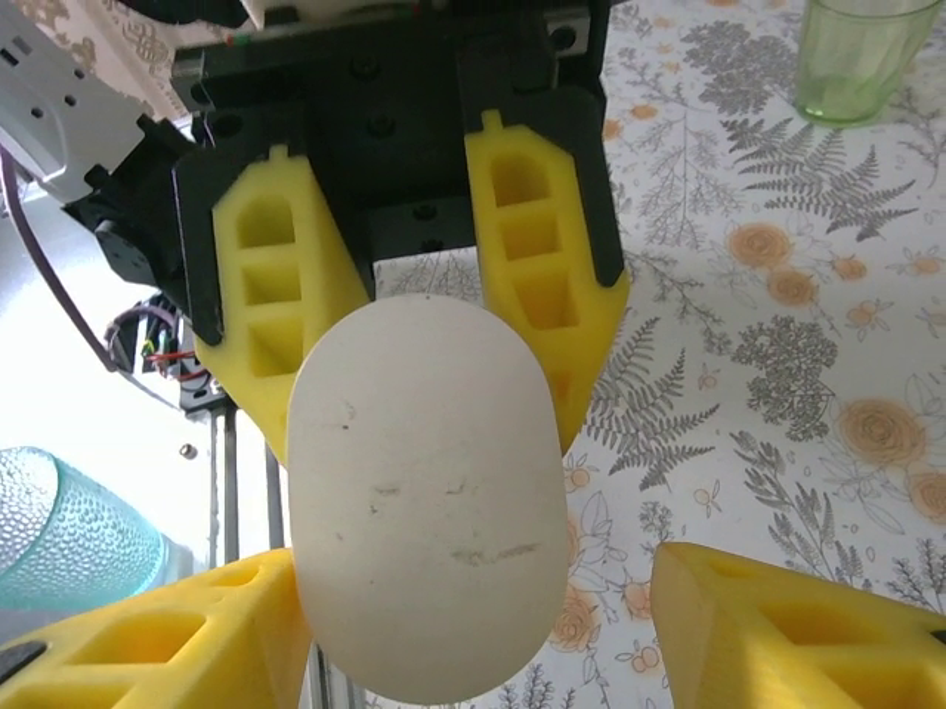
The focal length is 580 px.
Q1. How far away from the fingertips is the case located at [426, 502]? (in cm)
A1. 2.1 cm in a straight line.

